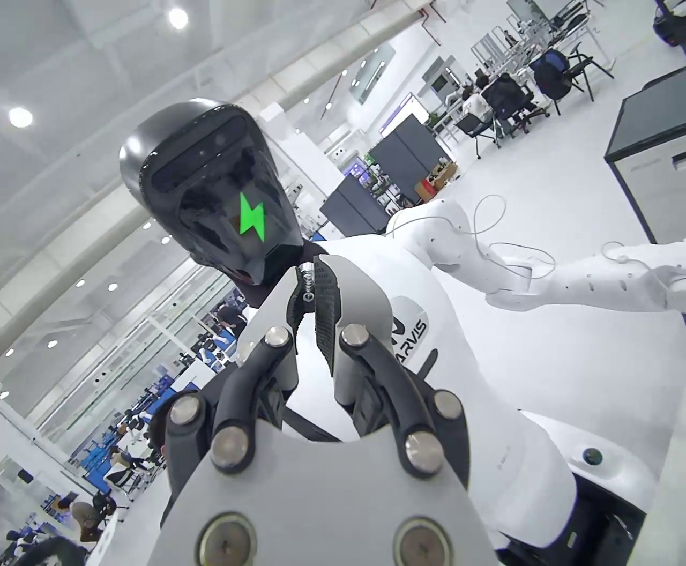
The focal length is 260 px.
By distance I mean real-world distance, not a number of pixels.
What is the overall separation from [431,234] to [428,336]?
183 mm

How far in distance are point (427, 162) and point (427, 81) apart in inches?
121.97

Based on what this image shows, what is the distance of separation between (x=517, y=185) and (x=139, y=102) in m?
4.793

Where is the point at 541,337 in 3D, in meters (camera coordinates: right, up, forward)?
(1.186, -0.347, 1.350)

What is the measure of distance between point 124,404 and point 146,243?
3299 mm

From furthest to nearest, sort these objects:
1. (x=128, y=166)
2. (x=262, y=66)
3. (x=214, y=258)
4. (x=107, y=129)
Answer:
(x=262, y=66), (x=107, y=129), (x=214, y=258), (x=128, y=166)

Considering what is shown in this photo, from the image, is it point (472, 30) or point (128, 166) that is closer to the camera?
point (128, 166)

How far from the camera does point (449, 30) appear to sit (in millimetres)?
5267

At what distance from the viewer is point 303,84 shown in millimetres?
4632

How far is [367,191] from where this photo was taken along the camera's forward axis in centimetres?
410.7

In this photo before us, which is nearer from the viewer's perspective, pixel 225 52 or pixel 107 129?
pixel 107 129

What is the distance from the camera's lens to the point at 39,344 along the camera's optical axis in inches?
172.12

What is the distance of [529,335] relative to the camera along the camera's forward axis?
1420mm

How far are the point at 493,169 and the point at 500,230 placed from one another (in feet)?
5.318

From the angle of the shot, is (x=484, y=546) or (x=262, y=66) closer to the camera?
(x=484, y=546)

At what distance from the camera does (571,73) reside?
234.5cm

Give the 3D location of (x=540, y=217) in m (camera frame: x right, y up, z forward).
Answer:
(1.881, 0.511, 2.142)

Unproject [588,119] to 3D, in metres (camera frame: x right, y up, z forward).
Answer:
(2.860, 1.701, 2.481)

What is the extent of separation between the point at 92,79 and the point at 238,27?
80.18 inches

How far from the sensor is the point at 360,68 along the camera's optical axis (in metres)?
5.940

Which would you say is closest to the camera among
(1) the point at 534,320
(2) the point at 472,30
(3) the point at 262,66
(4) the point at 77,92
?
(1) the point at 534,320

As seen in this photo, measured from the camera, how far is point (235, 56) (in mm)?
3752

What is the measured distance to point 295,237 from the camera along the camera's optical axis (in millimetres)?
370
